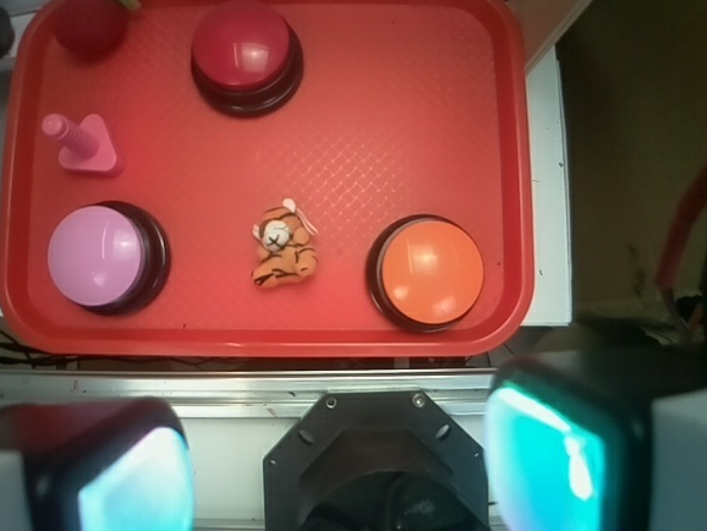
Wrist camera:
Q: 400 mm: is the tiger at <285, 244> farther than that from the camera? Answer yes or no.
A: No.
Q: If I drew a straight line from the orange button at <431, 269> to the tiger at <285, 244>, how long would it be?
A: Roughly 10 cm.
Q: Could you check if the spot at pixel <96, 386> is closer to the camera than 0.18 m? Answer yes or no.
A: No.
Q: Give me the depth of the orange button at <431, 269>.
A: It's 28 cm away.
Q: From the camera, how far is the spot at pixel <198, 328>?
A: I'd say 30 cm.
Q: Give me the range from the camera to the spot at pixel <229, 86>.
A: The spot at pixel <229, 86> sits about 29 cm away.
